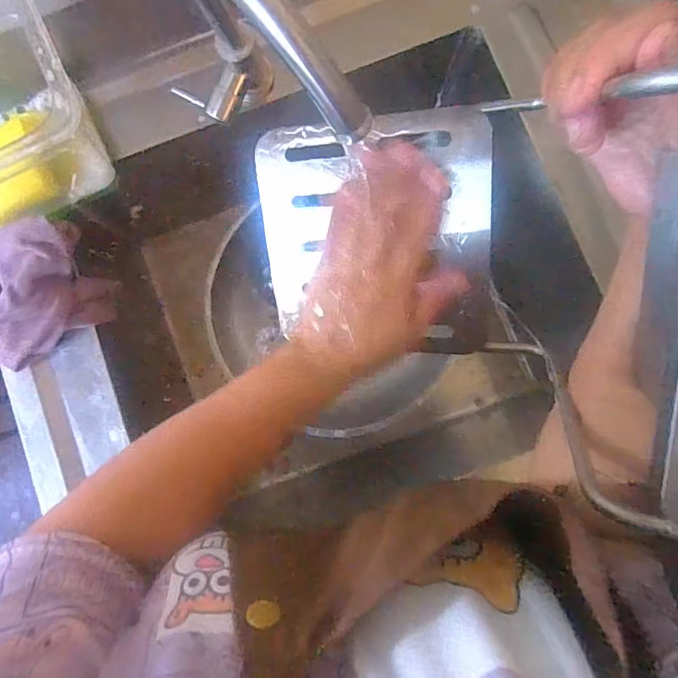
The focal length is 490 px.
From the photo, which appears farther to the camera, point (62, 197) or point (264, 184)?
point (62, 197)

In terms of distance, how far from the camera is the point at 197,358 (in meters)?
0.656

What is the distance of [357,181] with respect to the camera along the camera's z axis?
0.344m

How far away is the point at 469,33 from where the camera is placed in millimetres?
489

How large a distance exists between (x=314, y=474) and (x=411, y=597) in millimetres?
433

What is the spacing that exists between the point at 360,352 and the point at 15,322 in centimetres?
31.4

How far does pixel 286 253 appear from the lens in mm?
391

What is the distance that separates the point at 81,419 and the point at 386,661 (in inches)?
14.26

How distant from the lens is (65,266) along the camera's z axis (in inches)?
16.90

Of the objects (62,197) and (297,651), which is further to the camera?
(62,197)

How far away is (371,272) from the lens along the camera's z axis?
34.8cm

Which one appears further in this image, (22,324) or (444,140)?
(22,324)

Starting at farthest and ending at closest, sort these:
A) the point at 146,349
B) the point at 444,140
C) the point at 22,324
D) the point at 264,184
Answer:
1. the point at 146,349
2. the point at 22,324
3. the point at 264,184
4. the point at 444,140

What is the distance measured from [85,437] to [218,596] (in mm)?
282

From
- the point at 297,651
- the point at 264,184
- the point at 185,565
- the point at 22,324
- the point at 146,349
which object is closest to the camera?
the point at 297,651

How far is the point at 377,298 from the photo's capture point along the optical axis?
0.348 m

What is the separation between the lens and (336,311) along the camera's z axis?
1.184 ft

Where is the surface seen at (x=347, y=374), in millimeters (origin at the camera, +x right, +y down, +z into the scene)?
(4, 24, 356)

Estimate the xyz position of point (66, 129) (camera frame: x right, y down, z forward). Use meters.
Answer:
(-0.195, -0.150, 0.325)

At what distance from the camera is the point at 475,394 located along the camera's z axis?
66.9 centimetres

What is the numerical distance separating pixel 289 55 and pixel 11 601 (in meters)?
0.276

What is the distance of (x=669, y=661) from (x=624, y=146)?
0.732 feet

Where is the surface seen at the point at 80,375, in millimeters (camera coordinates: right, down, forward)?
(-249, 33, 449)
